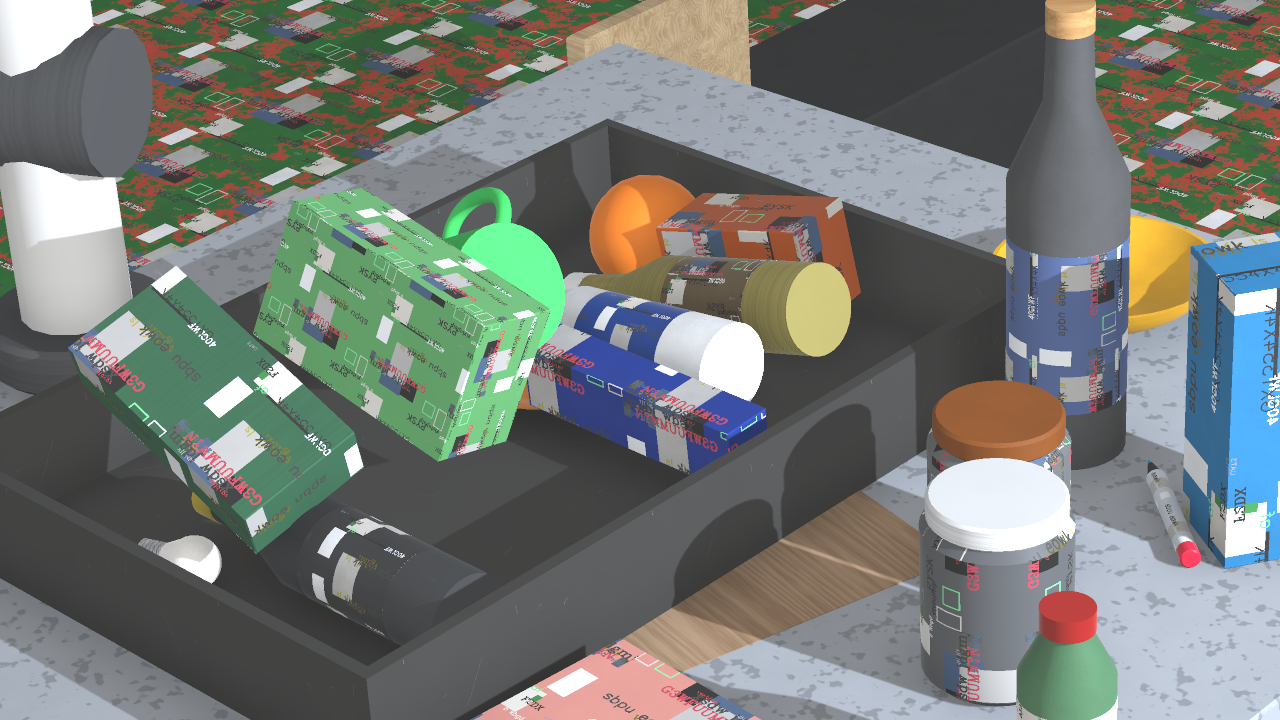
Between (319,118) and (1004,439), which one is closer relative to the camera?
(1004,439)

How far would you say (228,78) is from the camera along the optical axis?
4.869 metres

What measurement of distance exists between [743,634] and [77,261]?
56.5 centimetres

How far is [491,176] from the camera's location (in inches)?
90.49

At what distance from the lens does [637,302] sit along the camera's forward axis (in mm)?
2103

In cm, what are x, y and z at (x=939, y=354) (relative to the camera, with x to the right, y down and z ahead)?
(18.9, -0.3, 206.2)

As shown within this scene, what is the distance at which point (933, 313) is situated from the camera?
2.201 m

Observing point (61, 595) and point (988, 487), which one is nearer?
point (988, 487)

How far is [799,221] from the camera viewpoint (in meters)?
2.160

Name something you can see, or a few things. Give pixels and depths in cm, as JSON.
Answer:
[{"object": "bottle", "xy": [1071, 246], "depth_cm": 197.5}]

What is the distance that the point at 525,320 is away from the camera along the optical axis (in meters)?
1.969

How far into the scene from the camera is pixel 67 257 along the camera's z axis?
85.82 inches

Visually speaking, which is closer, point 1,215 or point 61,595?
point 61,595

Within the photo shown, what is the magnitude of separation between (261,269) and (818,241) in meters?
0.436

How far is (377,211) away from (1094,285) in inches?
17.56

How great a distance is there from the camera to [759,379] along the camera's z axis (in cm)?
207.9

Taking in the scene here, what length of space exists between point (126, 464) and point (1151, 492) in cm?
65.7

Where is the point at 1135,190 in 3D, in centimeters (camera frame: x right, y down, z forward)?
(66.5, -22.8, 437.6)
